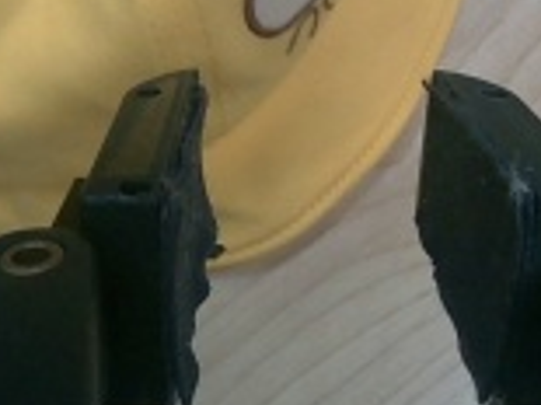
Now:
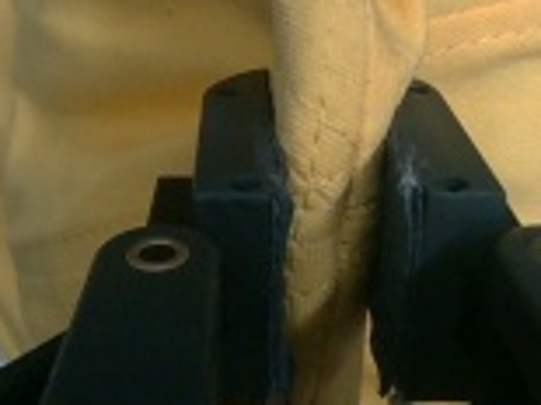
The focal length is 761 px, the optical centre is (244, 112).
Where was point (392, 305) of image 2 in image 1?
on the gripper
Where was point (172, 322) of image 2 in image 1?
on the gripper
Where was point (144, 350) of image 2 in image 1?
on the gripper
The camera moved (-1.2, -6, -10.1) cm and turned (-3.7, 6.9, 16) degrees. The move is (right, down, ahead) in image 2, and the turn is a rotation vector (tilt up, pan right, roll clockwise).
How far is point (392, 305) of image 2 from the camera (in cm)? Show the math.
In image 1: it moves with the camera, so can't triangulate
Estimated depth ≈ 8.6 cm
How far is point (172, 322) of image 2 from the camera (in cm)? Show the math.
In image 1: it moves with the camera, so can't triangulate
Estimated depth ≈ 6.5 cm
